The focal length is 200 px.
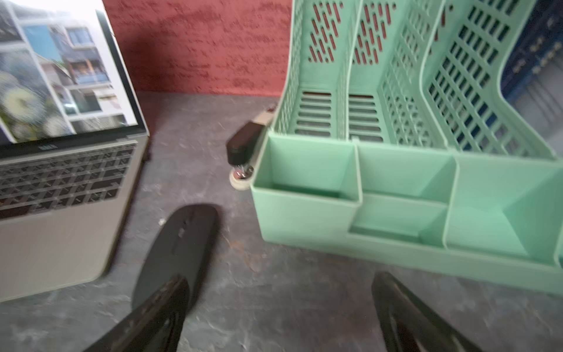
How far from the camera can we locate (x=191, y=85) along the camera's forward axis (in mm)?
453

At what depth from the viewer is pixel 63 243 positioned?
0.214 m

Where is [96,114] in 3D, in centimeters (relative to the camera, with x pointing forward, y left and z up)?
(30.4, 28.1, 8.2)

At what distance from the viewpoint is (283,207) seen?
0.162 metres

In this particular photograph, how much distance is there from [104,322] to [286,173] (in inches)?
8.16

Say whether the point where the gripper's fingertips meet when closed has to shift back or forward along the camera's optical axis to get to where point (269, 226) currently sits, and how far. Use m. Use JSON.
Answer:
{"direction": "forward", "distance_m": 0.096}

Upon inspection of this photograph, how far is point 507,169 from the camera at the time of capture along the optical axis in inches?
6.28

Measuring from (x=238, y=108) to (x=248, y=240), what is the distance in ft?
0.827

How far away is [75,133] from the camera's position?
1.010 ft

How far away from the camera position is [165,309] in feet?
0.258

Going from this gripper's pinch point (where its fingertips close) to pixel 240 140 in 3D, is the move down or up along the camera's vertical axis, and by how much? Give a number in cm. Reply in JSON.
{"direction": "up", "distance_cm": 8.5}

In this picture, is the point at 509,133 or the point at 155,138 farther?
the point at 155,138

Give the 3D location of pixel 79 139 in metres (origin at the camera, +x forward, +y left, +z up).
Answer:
(0.312, 0.314, 0.048)

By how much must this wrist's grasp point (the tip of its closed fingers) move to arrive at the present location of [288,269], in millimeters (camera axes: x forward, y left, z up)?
(102, -10, -40)

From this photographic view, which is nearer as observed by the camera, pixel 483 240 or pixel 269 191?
pixel 269 191

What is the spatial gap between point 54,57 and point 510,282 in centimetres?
57.6

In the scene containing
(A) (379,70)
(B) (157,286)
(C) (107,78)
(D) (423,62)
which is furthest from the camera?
(A) (379,70)

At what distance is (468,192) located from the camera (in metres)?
0.189

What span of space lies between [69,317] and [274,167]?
0.226 m

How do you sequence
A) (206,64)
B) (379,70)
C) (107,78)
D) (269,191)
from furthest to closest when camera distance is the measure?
(206,64) → (379,70) → (107,78) → (269,191)

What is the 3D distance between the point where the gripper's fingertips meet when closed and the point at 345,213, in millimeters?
77

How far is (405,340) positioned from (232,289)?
15.2 cm

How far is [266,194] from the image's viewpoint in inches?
6.08

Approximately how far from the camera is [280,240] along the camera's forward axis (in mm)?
207

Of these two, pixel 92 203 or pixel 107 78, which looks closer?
pixel 92 203

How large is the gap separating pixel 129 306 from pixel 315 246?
7.14 inches

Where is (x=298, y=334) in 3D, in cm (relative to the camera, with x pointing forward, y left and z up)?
(16.4, -1.7, -12.6)
